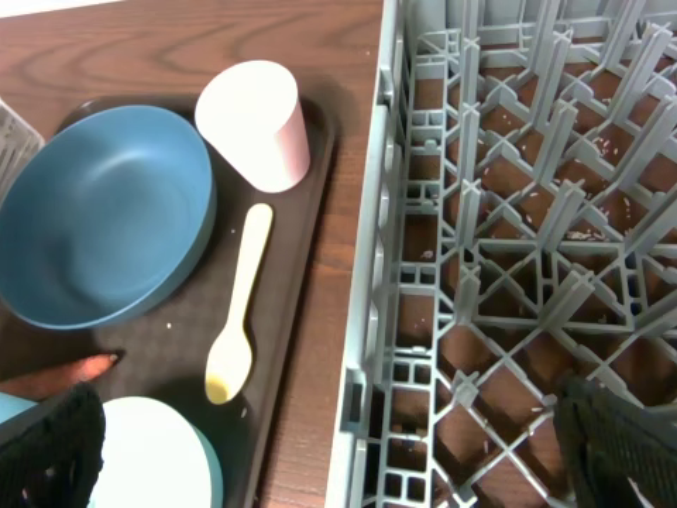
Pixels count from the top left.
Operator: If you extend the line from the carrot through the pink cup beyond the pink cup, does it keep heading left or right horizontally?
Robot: right
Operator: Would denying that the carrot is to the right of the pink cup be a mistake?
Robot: no
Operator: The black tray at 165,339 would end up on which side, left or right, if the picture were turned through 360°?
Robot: left
